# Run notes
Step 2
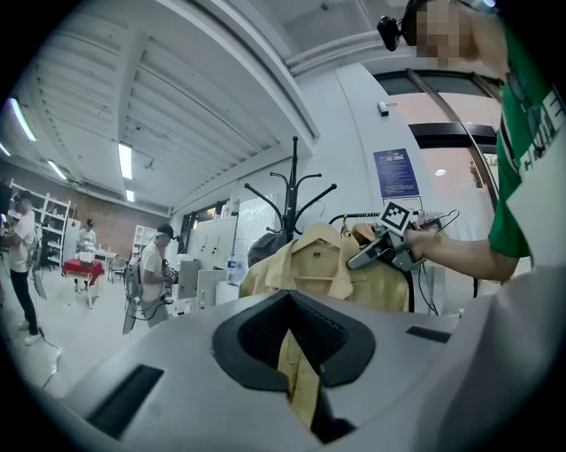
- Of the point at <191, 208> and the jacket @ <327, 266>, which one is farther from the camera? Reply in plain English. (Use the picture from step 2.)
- Seen from the camera, of the jacket @ <327, 266> and the point at <191, 208> the further one is the point at <191, 208>.
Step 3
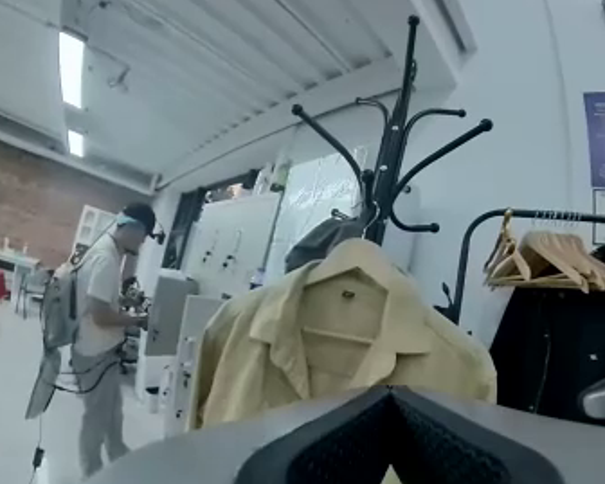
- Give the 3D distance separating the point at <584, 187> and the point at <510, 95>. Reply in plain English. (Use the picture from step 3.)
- The point at <510, 95> lies at a distance from the point at <584, 187> of about 0.57 meters.
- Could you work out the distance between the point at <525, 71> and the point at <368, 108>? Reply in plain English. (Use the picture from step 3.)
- The Euclidean distance from the point at <525, 71> to the point at <368, 108> measures 0.96 meters.
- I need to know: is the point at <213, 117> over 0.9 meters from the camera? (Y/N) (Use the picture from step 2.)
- Y
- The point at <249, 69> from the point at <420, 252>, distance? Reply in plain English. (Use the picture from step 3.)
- The point at <420, 252> lies at a distance from the point at <249, 69> of about 1.88 meters.
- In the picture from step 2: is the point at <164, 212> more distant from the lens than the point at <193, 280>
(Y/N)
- Y
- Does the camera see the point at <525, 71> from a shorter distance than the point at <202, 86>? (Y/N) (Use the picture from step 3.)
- Y
